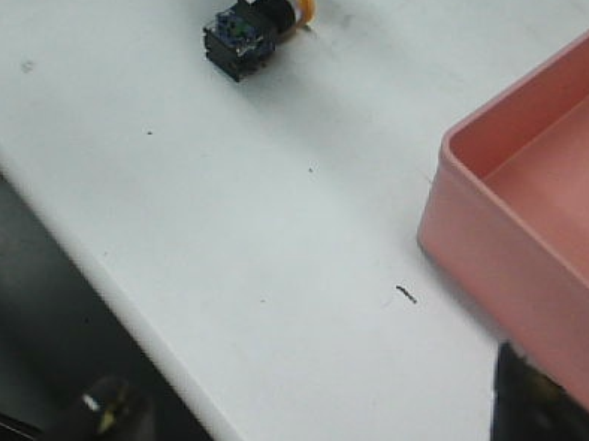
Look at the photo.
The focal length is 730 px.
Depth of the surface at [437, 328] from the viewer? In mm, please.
I'd estimate 429 millimeters.
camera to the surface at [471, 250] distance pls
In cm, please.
40.3 centimeters or so.
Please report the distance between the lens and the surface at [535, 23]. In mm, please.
I'd say 556 millimeters.
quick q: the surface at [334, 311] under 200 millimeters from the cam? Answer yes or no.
no
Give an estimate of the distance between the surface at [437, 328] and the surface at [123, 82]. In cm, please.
~25.6 centimeters
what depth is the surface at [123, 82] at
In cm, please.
The depth is 48.9 centimeters.
